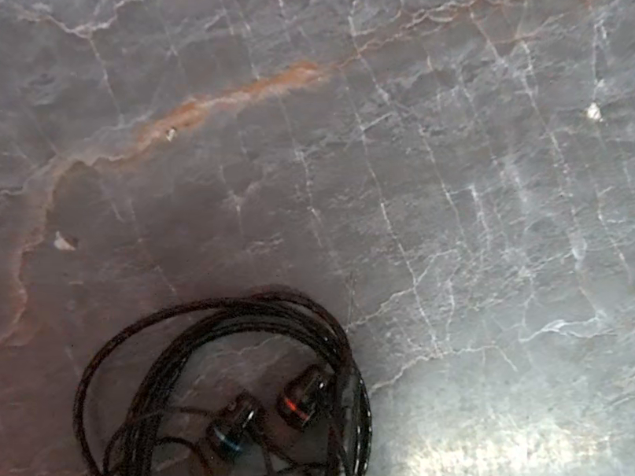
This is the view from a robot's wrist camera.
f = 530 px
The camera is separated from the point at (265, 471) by 14.5 centimeters.
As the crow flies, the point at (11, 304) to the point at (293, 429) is 8.2 centimeters.
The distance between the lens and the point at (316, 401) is 14.5 centimeters.
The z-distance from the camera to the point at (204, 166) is 14.8 centimeters.
